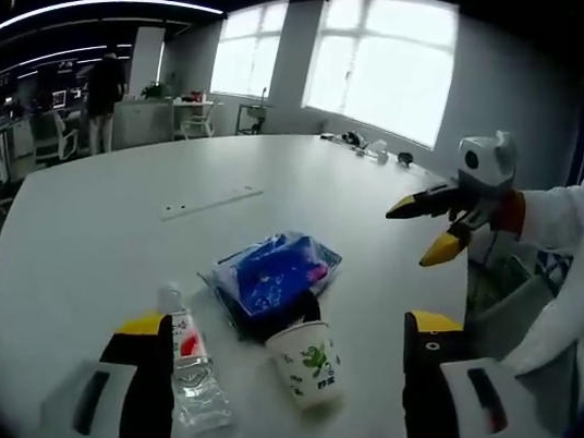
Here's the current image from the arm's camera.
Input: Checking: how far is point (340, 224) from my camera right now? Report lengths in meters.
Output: It's roughly 0.544 meters from the lens.
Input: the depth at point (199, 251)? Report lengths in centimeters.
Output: Maybe 36.8 centimeters.
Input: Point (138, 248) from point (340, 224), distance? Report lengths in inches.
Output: Around 17.2 inches, point to point.
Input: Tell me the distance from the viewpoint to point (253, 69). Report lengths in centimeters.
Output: 317.4 centimeters, roughly.
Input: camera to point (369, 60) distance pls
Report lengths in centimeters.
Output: The depth is 207.9 centimeters.
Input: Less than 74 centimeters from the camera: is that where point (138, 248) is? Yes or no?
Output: yes
